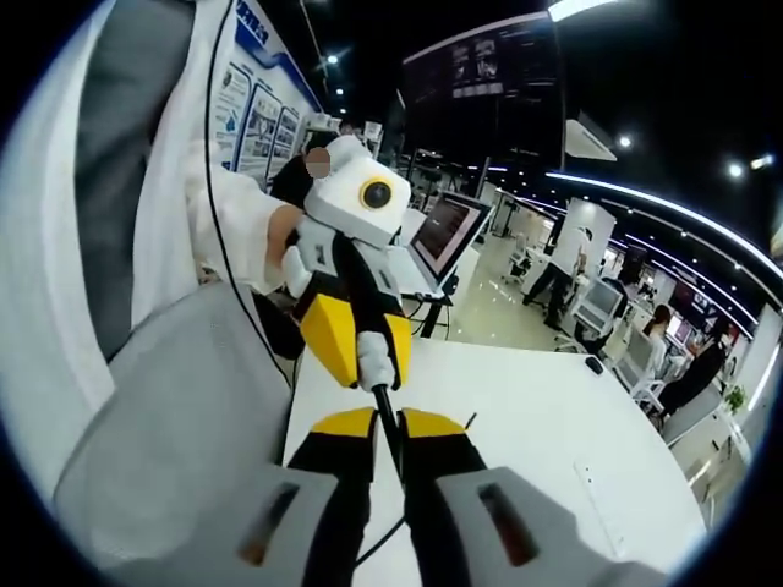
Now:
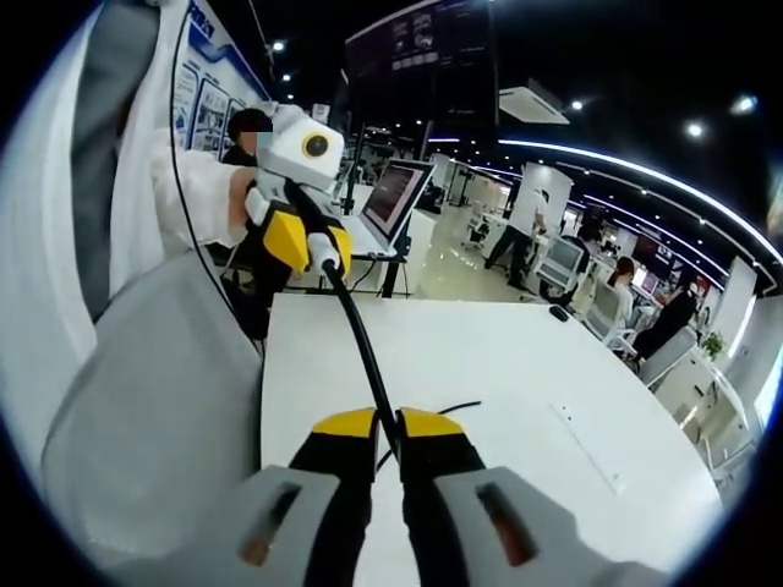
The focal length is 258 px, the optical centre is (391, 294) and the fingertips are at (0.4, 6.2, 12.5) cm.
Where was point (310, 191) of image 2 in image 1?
[364, 250]
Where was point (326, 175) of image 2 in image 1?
[385, 231]
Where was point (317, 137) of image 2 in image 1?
[378, 183]
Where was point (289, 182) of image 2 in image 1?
[339, 237]
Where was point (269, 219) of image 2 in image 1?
[309, 300]
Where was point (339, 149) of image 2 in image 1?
[404, 200]
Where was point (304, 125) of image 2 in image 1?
[362, 165]
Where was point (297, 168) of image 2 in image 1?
[351, 220]
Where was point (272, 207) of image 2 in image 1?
[314, 281]
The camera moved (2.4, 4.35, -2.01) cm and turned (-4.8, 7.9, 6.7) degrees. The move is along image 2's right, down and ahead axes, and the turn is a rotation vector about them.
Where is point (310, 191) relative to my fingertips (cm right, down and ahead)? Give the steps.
Match in image 1: (364, 250)
Lens distortion: too large to triangulate
Depth by eye ≈ 21.0 cm
Right of the camera ≈ -7.3 cm
Down from the camera ≈ -9.2 cm
Offset = (right, down, depth) − fingertips = (-7.3, -9.2, 21.0) − (0.4, 6.2, 12.5) = (-7.7, -15.4, 8.5) cm
Between the fingers? no
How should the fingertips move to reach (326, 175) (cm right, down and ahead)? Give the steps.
Match in image 1: (385, 231)
Lens distortion: too large to triangulate
Depth by eye ≈ 21.5 cm
Right of the camera ≈ -6.0 cm
Down from the camera ≈ -11.0 cm
Offset = (right, down, depth) − fingertips = (-6.0, -11.0, 21.5) − (0.4, 6.2, 12.5) = (-6.4, -17.2, 9.0) cm
Between the fingers? no
